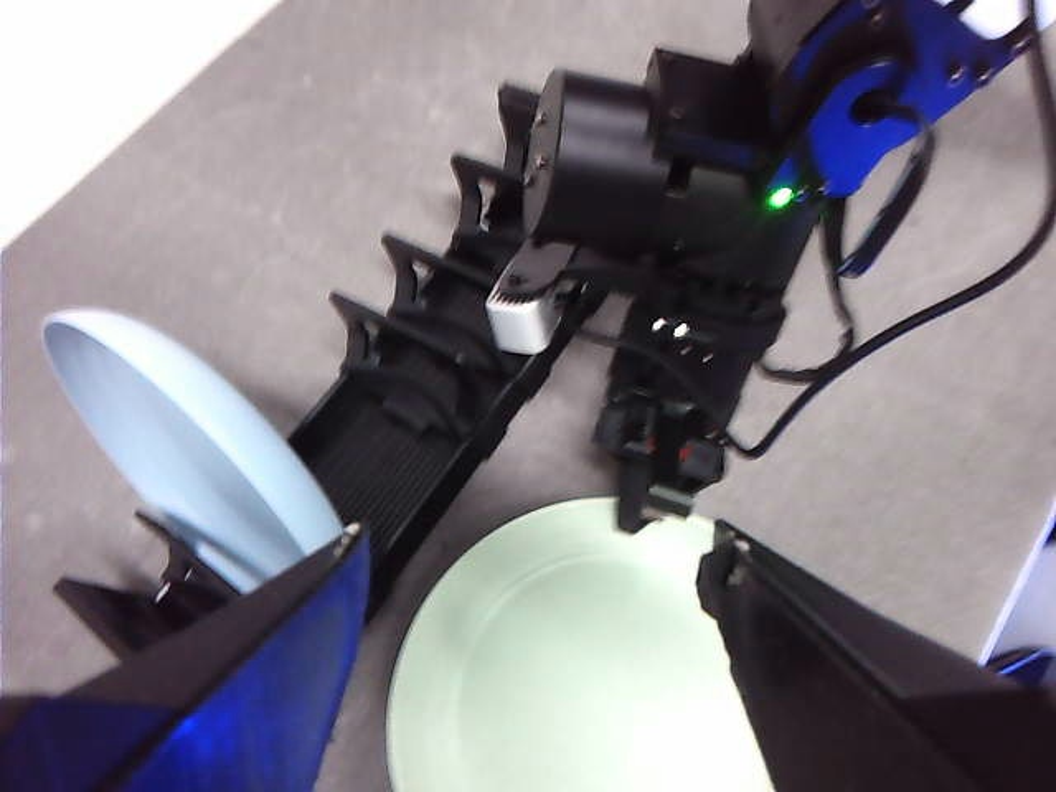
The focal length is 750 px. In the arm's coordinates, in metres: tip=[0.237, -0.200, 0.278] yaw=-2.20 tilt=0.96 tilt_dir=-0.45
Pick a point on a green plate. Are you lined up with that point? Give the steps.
Green plate: at (563, 677)
Going straight down, the gripper lands at: (688, 763)
Offset right in the image ≈ -0.059 m
Offset up in the image ≈ 0.041 m
Image right, in the arm's axes = (cos(yaw), sin(yaw)) = (cos(-2.20), sin(-2.20)) = (-0.589, -0.808)
Image up, in the arm's axes = (-sin(yaw), cos(yaw)) = (0.808, -0.589)
Move = offset right * image right + offset up * image up = -0.059 * (-0.589, -0.808) + 0.041 * (0.808, -0.589) = (0.068, 0.024) m
New position = tip + move = (0.237, -0.200) + (0.068, 0.024) = (0.305, -0.176) m
Length of the move = sqrt(0.068^2 + 0.024^2) = 0.072 m
Lined up (within 0.02 m)? 0.072 >= 0.02, so no
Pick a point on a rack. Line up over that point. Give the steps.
Rack: at (413, 414)
Going straight down, the gripper lands at: (688, 763)
Offset right in the image ≈ -0.146 m
Offset up in the image ≈ 0.199 m
Image right, in the arm's axes = (cos(yaw), sin(yaw)) = (cos(-2.20), sin(-2.20)) = (-0.589, -0.808)
Image up, in the arm's axes = (-sin(yaw), cos(yaw)) = (0.808, -0.589)
Move = offset right * image right + offset up * image up = -0.146 * (-0.589, -0.808) + 0.199 * (0.808, -0.589) = (0.247, 0.001) m
New position = tip + move = (0.237, -0.200) + (0.247, 0.001) = (0.484, -0.199) m
Length of the move = sqrt(0.247^2 + 0.001^2) = 0.247 m
Lined up before the move (within 0.02 m)? 0.247 >= 0.02, so no
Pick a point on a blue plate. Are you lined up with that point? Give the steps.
Blue plate: at (182, 447)
Going straight down, the gripper lands at: (688, 763)
Offset right in the image ≈ -0.250 m
Offset up in the image ≈ 0.155 m
Image right, in the arm's axes = (cos(yaw), sin(yaw)) = (cos(-2.20), sin(-2.20)) = (-0.589, -0.808)
Image up, in the arm's axes = (-sin(yaw), cos(yaw)) = (0.808, -0.589)
Move = offset right * image right + offset up * image up = -0.250 * (-0.589, -0.808) + 0.155 * (0.808, -0.589) = (0.272, 0.111) m
New position = tip + move = (0.237, -0.200) + (0.272, 0.111) = (0.509, -0.089) m
Length of the move = sqrt(0.272^2 + 0.111^2) = 0.294 m
Lined up (within 0.02 m)? 0.294 >= 0.02, so no
